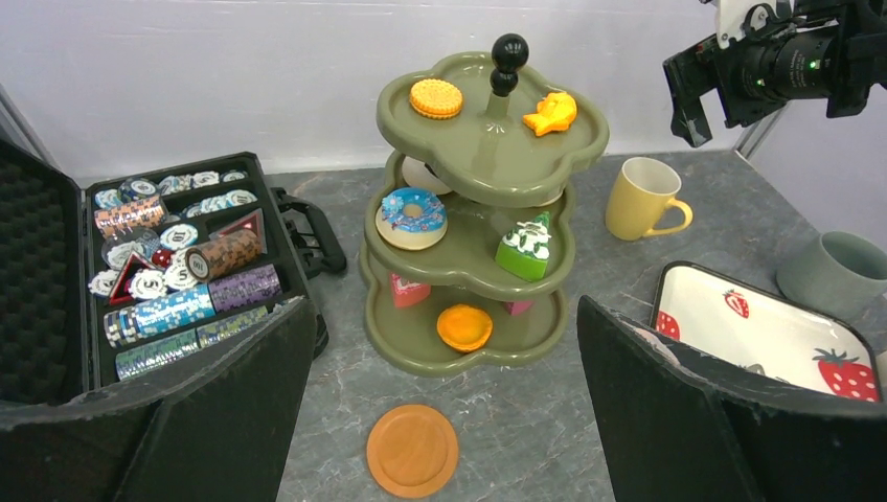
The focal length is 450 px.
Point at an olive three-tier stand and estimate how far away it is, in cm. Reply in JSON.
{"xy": [506, 167], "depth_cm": 36.1}
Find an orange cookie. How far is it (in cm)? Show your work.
Pixel: (435, 96)
Endpoints: (410, 98), (462, 98)
Apparent size = 462 − 410 = 52 px
Physical size ≈ 4.7 cm
Distance = focal length × physical size ÷ apparent size = 450 × 4.7 ÷ 52 = 40.7 cm
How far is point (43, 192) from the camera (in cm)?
51.8
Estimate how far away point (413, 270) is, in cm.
41.7
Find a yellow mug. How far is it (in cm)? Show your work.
Pixel: (647, 182)
Endpoints: (638, 157), (652, 235)
Apparent size = √((652 − 638)² + (235 − 157)²) = 79 px
Physical size ≈ 11.4 cm
Distance = focal length × physical size ÷ apparent size = 450 × 11.4 ÷ 79 = 64.9 cm
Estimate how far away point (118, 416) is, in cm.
6.1
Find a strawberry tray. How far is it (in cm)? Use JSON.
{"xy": [747, 326], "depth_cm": 58.2}
